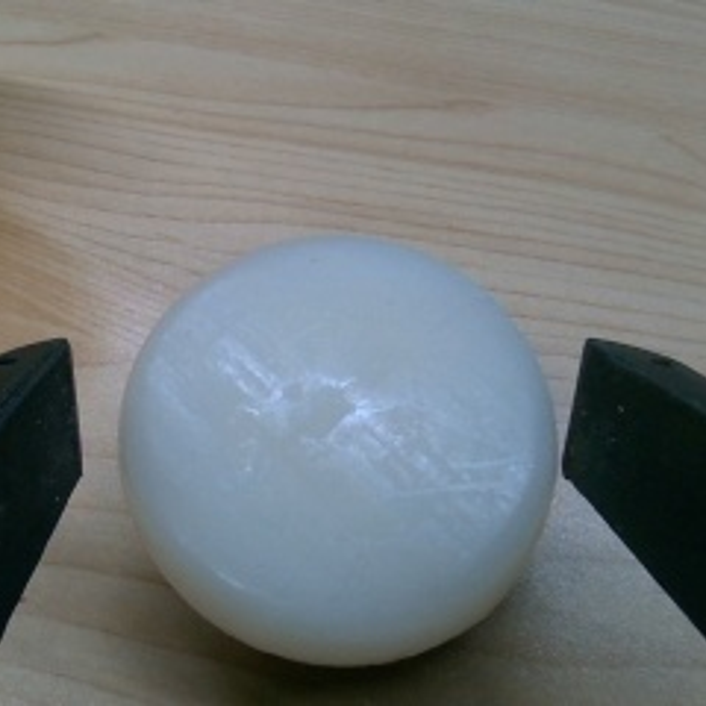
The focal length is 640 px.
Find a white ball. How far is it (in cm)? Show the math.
Location: (336, 430)
Opposite edges: (122, 450), (554, 450)
Size in pixels = 554 - 122 = 432 px
Actual size ≈ 6.1 cm
Distance from the camera = focal length * actual size / size in pixels = 640 * 6.1 / 432 = 9.0 cm
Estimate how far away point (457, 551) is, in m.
0.082
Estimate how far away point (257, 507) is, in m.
0.083
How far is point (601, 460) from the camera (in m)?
0.085
